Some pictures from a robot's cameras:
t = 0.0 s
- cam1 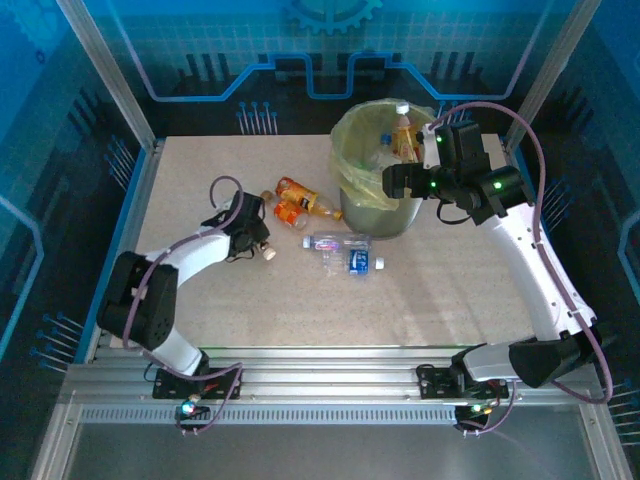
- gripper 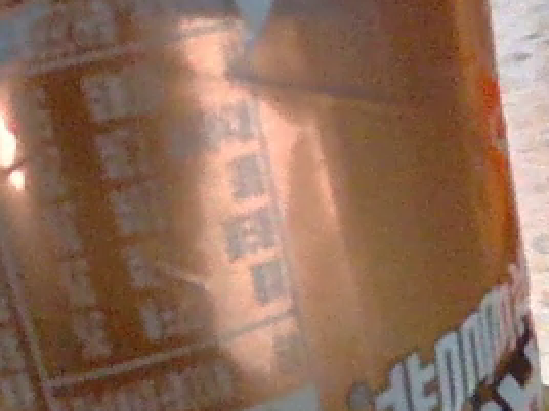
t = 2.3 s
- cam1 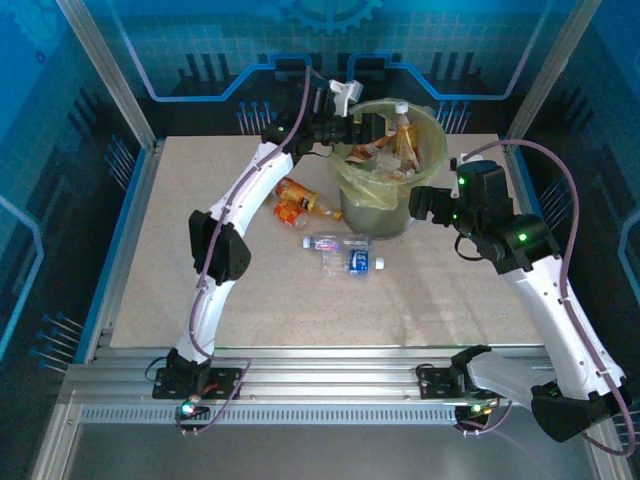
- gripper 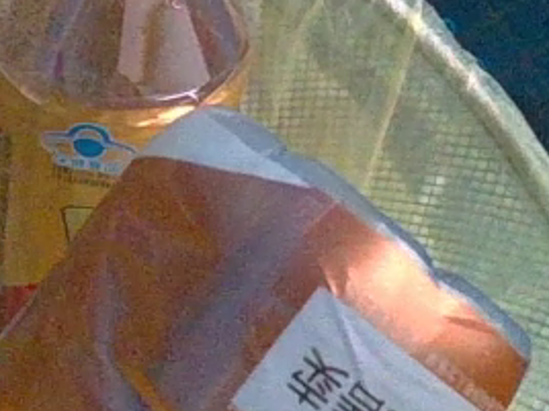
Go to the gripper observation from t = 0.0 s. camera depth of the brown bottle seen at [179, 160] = 1.9 inches
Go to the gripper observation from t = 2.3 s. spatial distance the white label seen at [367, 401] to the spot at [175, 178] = 1.2 inches
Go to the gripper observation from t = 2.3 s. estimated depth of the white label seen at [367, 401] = 3.2 inches
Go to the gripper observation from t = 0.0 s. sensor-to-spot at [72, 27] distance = 1.9 inches
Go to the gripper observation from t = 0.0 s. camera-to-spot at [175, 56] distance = 1.9 inches
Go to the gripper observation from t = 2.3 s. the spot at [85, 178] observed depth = 6.5 inches
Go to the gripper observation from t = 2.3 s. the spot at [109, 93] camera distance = 6.0 inches
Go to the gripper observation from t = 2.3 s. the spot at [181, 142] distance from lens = 3.5 inches
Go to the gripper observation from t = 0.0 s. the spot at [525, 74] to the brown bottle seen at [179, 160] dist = 5.1 inches
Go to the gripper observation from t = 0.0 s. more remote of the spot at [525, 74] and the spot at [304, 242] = The spot at [525, 74]
